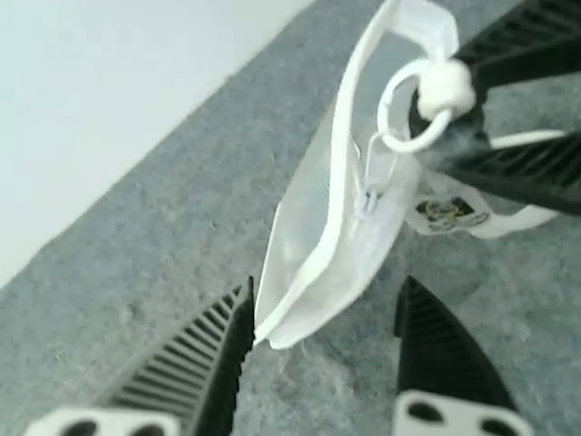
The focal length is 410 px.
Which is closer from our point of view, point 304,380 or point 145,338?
point 304,380

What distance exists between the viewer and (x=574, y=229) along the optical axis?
10.39 inches

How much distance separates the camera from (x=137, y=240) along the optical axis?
438 mm

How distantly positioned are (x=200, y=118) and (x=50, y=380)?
12.77 inches

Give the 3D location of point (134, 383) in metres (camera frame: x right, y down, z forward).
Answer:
(-0.032, 0.034, 0.085)

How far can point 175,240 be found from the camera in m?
0.422

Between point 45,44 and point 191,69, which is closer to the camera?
point 45,44

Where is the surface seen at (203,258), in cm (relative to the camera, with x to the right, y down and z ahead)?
(-8.3, 3.7, 39.7)

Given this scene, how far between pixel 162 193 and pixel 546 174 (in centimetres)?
42.8

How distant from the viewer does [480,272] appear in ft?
0.906

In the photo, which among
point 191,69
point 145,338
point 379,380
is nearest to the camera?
point 379,380

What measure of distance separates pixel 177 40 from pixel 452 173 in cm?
43.2

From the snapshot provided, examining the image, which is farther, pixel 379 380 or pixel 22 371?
pixel 22 371

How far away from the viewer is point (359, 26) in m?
0.460

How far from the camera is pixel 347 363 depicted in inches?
11.26

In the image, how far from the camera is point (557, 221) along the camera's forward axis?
0.270 meters

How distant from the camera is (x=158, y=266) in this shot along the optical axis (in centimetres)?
40.9

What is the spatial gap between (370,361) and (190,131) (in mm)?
354

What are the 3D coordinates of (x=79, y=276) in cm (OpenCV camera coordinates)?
(-22.7, 6.1, 44.4)

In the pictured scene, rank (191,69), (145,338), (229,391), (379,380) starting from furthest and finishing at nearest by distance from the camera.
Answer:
(191,69) > (145,338) > (379,380) > (229,391)

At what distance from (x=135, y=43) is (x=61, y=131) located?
0.123 metres

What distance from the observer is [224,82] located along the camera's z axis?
52.4cm

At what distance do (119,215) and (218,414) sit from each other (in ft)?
1.403
